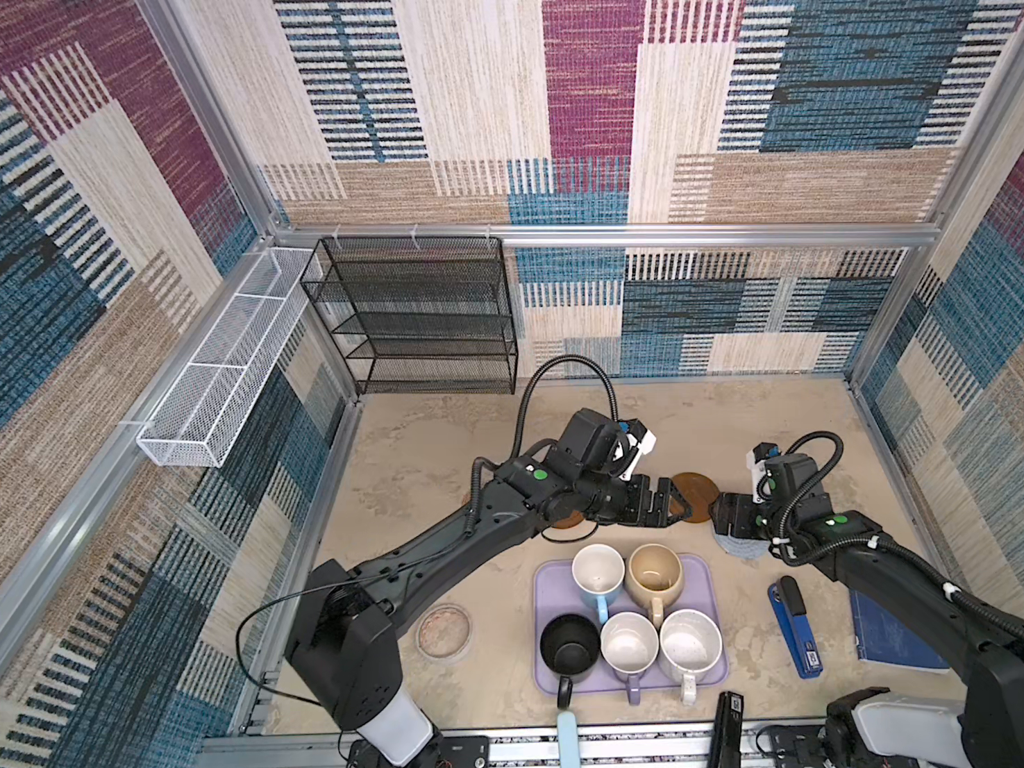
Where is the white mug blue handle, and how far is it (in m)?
(598, 571), 0.911 m
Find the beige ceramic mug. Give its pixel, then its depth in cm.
(654, 576), 91.4 cm
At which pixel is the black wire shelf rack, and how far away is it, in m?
(431, 317), 1.132 m
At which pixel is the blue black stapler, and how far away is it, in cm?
(792, 614), 83.7 cm
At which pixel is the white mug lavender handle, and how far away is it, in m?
(630, 641), 0.837 m
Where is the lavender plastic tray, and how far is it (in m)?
(557, 591), 0.903 m
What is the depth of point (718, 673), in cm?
82.0
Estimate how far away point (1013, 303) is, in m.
0.80
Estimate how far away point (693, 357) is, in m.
1.23
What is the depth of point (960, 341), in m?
0.93
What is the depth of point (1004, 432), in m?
0.83
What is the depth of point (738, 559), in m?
0.95
